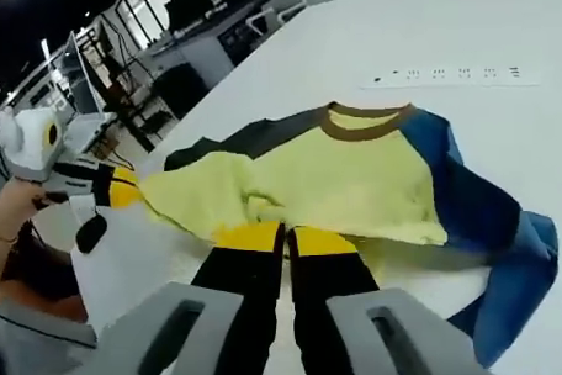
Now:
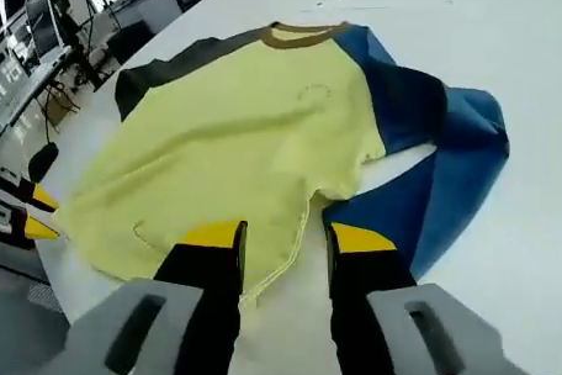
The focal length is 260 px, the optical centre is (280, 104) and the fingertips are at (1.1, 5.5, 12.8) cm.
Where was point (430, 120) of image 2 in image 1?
[499, 238]
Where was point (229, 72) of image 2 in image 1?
[288, 165]
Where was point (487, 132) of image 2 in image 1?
[542, 258]
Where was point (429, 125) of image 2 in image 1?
[497, 242]
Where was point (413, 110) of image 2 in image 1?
[484, 224]
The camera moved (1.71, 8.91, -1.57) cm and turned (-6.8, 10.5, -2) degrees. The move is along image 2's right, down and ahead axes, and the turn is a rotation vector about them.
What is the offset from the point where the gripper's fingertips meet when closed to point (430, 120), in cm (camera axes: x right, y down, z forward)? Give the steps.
Match in image 1: (499, 238)
Lens distortion: too large to triangulate
Depth ≈ 17.4 cm
Right of the camera ≈ 11.4 cm
Down from the camera ≈ 1.2 cm
Offset = (right, down, depth) - fingertips = (11.4, 1.2, 17.4) - (1.1, 5.5, 12.8) = (10.3, -4.3, 4.6) cm
If I closed now, would that point be between the fingertips? no
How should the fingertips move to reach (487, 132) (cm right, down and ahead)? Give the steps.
Match in image 1: (542, 258)
Lens distortion: too large to triangulate
Depth ≈ 15.1 cm
Right of the camera ≈ 15.7 cm
Down from the camera ≈ 2.1 cm
Offset = (right, down, depth) - fingertips = (15.7, 2.1, 15.1) - (1.1, 5.5, 12.8) = (14.6, -3.4, 2.3) cm
If I closed now, would that point be between the fingertips? no
